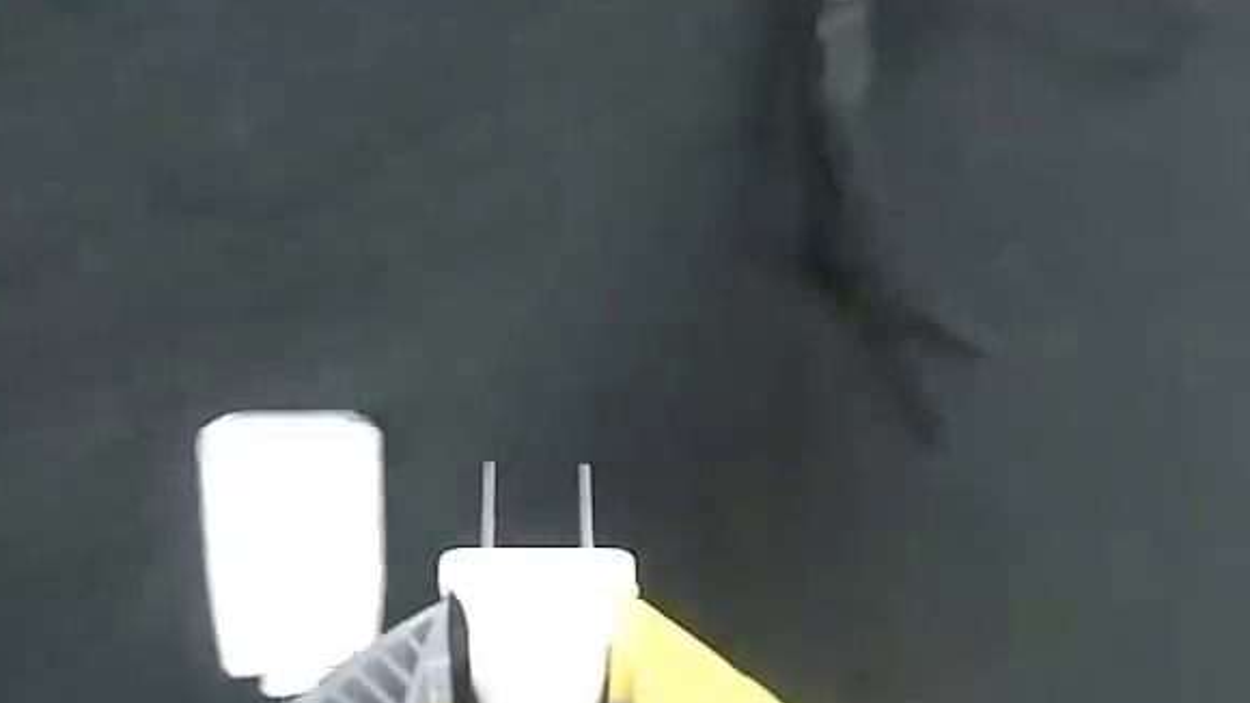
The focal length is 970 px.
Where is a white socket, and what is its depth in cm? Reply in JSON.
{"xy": [292, 544], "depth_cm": 19.6}
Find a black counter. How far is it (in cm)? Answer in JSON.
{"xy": [89, 218], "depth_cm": 18.5}
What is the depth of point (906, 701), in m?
0.286
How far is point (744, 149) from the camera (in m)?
0.234
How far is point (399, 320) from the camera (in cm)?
21.0
